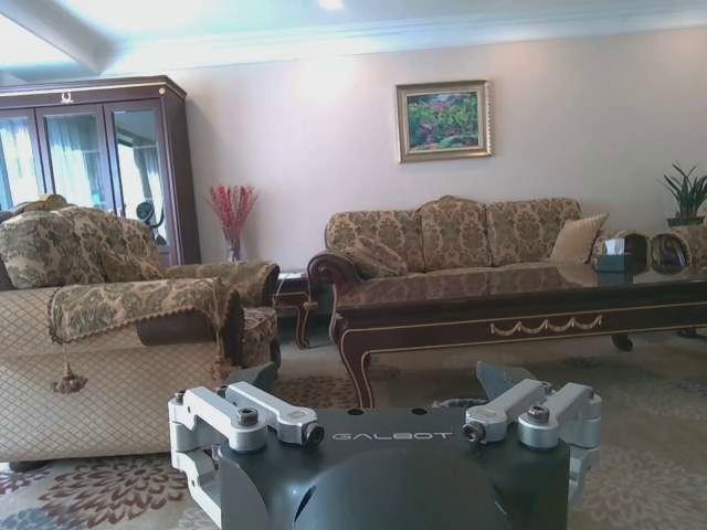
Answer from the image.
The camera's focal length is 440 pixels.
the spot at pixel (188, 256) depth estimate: 11.3 ft
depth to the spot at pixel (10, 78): 11.9 ft
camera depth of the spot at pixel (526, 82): 12.0 ft
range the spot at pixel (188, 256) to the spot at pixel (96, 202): 2.6 ft
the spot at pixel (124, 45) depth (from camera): 11.8 ft
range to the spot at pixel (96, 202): 10.9 ft
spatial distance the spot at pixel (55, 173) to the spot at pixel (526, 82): 12.7 ft
